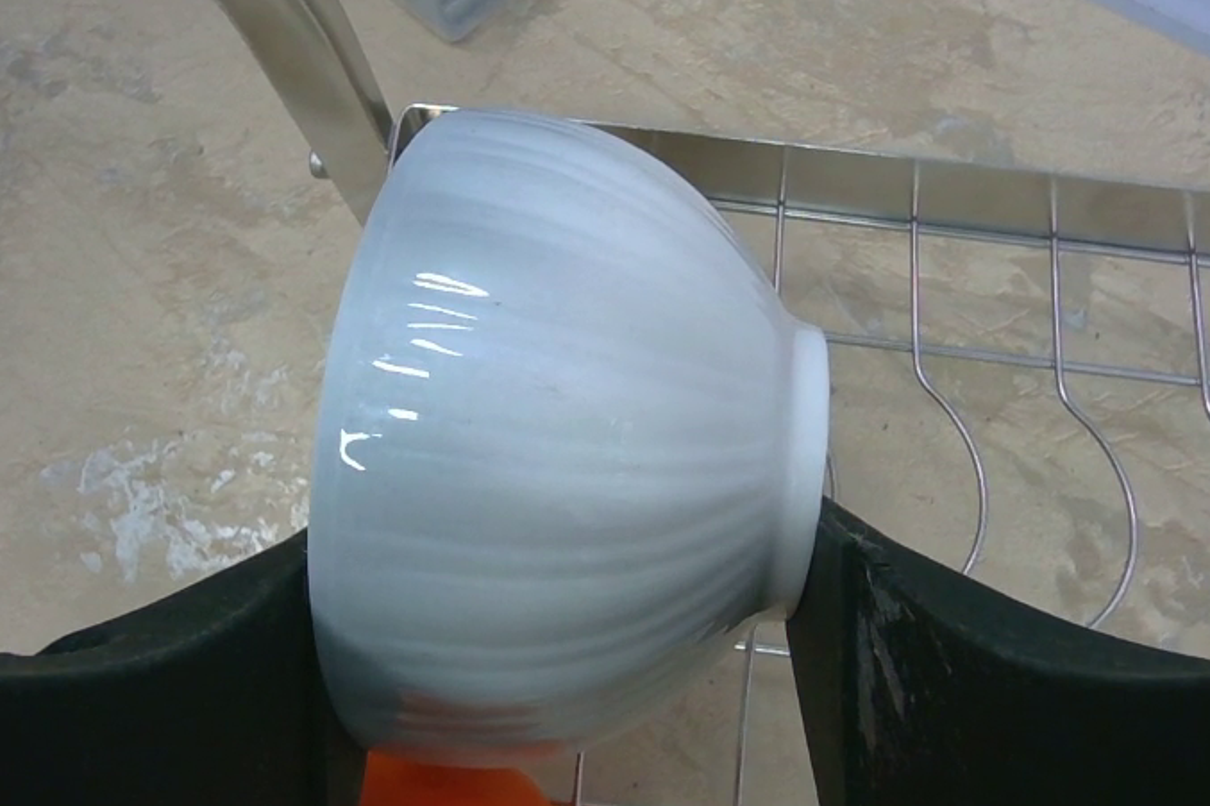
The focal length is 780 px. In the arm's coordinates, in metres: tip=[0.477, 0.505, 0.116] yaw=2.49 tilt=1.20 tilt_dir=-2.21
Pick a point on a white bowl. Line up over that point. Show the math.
White bowl: pixel (558, 440)
Where the gripper would land: (588, 495)
Error right in the image ≈ -0.002 m
Error up in the image ≈ -0.005 m, ignoring height (the point only appears above the landing spot because of the viewpoint)
Image right, in the arm's axes = (cos(yaw), sin(yaw)) = (cos(2.49), sin(2.49)) = (-0.795, 0.606)
Image up, in the arm's axes = (-sin(yaw), cos(yaw)) = (-0.606, -0.795)
Move = error right × image right + error up × image up = -0.002 × (-0.795, 0.606) + (-0.005) × (-0.606, -0.795) = (0.005, 0.003) m
Target = tip + move = (0.477, 0.505) + (0.005, 0.003) = (0.482, 0.508) m
Length of the move = √(0.005² + 0.003²) = 0.006 m
Lined up to begin with (within 0.02 m)? 0.006 < 0.02, so yes
